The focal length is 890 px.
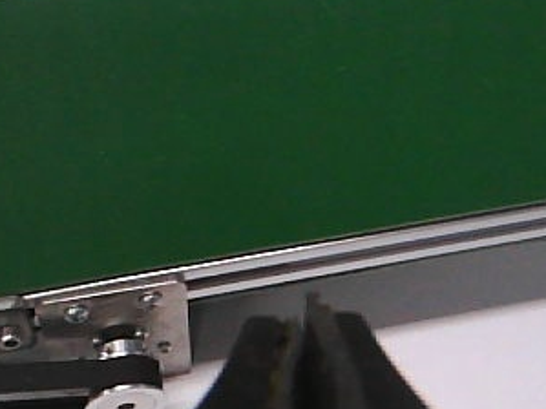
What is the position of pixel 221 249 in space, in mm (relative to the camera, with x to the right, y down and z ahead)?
(-17, 15, 307)

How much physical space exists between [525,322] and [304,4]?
0.163m

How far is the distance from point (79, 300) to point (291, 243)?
7.3 cm

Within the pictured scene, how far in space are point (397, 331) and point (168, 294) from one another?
10.9 centimetres

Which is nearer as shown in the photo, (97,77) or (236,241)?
(236,241)

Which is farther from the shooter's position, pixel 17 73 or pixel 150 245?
pixel 17 73

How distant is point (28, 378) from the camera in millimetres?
297

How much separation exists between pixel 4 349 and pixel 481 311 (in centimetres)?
19.0

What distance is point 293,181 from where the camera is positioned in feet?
1.065

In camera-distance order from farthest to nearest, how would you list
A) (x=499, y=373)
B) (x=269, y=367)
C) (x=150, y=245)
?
(x=499, y=373), (x=150, y=245), (x=269, y=367)

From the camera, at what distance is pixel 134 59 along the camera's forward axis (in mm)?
360

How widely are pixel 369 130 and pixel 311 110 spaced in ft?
0.079

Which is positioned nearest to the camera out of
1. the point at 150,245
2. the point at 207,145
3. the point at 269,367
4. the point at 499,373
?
the point at 269,367

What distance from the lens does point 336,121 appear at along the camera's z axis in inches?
13.44

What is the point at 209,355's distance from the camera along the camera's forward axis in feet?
1.175

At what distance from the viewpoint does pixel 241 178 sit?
1.066ft

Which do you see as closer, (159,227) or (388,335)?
(159,227)

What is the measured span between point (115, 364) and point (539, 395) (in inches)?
6.53

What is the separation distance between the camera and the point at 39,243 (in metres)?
0.308

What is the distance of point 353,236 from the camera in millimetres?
312

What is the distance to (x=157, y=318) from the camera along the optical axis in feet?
1.046

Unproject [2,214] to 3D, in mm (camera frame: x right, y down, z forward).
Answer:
(-94, 3, 315)

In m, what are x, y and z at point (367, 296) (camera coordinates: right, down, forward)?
(0.037, 0.036, 0.349)
